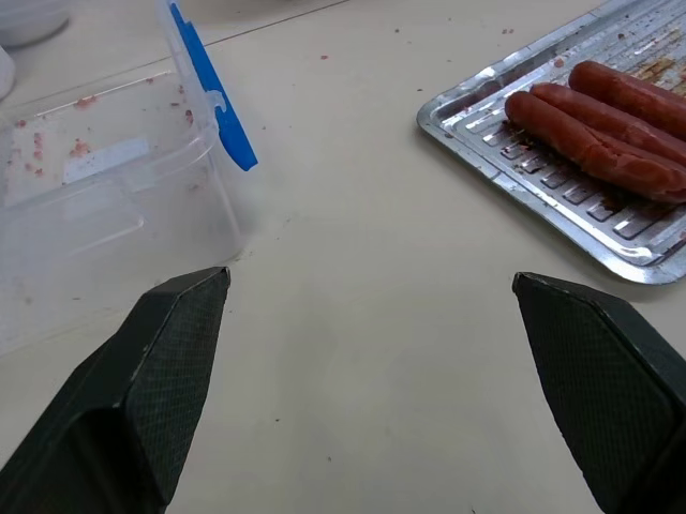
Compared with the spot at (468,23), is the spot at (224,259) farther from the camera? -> No
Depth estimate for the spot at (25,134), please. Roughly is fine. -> 29 cm
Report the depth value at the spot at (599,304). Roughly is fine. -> 7 cm
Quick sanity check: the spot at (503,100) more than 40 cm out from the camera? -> No
